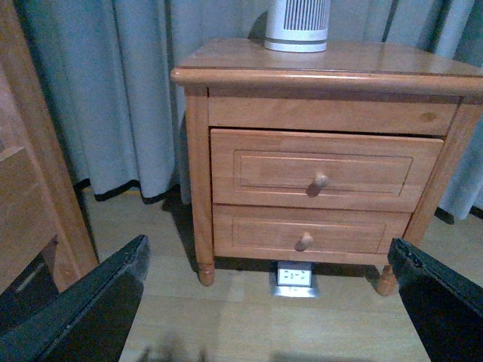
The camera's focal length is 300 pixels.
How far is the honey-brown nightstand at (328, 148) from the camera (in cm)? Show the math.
Actual span ≈ 41.8 cm
Endpoints: (190, 165), (471, 131)
Apparent span = √((471 - 190)² + (165 - 131)²) = 283 px
Distance from the camera = focal length × actual span / apparent span = 300 × 41.8 / 283 = 44.3 cm
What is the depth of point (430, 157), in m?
0.454
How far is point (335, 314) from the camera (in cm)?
63.6
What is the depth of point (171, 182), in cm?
92.0
